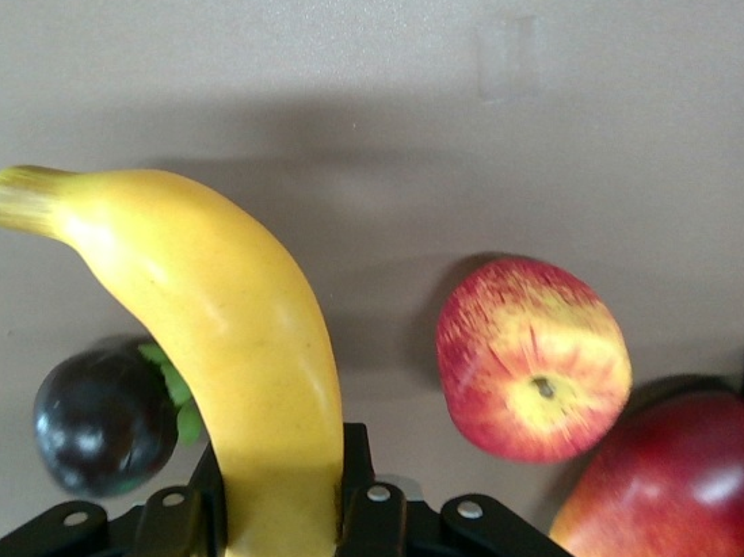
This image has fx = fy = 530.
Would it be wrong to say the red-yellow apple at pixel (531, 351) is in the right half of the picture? no
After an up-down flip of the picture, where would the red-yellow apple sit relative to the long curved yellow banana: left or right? right
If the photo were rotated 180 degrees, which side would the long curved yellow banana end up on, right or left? right
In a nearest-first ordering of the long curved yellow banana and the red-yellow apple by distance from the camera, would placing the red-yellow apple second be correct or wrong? correct
